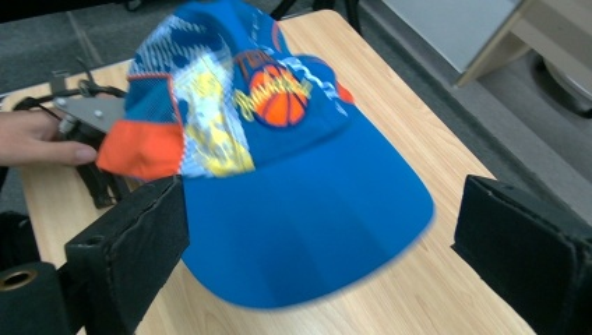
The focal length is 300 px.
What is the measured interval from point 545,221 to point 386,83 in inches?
20.79

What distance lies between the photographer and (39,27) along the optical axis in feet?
4.29

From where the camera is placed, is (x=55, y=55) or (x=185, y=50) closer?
(x=185, y=50)

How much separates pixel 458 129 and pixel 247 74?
1.42 meters

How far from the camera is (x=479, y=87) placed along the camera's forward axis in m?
1.50

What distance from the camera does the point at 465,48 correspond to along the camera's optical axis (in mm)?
1353

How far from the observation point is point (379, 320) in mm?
357

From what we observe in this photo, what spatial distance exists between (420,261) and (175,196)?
391 mm

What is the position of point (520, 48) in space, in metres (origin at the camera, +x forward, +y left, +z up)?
(1.510, -1.127, 0.598)

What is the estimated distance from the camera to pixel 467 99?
4.722ft

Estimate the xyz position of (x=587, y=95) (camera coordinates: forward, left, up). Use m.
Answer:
(1.402, -1.353, 0.332)

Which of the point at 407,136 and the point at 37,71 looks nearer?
the point at 407,136

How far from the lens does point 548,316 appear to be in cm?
6.4

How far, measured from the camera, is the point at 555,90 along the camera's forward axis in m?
1.57

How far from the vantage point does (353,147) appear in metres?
0.17

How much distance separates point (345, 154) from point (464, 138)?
136.3 centimetres

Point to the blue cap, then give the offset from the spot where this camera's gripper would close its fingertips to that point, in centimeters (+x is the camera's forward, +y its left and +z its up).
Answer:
(293,196), offset (3.4, 1.0, -0.7)

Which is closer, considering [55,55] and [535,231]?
[535,231]
